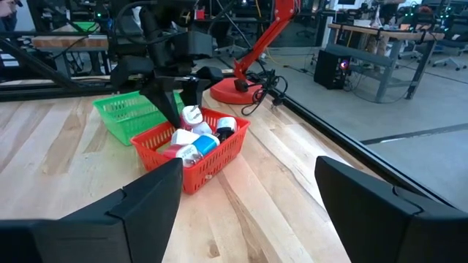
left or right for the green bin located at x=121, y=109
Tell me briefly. The green bin located at x=121, y=109? left.
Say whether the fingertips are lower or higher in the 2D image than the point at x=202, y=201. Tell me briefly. The fingertips are higher in the 2D image.
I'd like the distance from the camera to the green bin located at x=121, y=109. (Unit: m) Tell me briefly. Approximately 0.472 m.
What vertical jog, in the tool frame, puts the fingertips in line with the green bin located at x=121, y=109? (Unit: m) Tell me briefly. It's 0.071 m down in the gripper's frame.
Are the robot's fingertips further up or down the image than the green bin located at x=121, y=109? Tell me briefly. The robot's fingertips are further down in the image.
